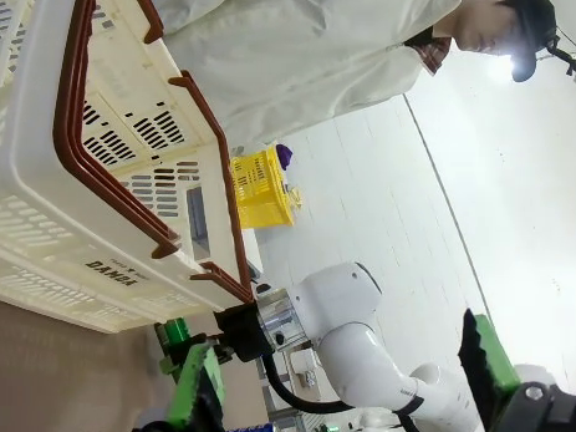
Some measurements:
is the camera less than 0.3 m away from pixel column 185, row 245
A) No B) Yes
A
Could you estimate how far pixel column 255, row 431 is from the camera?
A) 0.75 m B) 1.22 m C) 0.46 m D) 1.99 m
A
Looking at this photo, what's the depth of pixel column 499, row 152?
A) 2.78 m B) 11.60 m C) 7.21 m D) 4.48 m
D
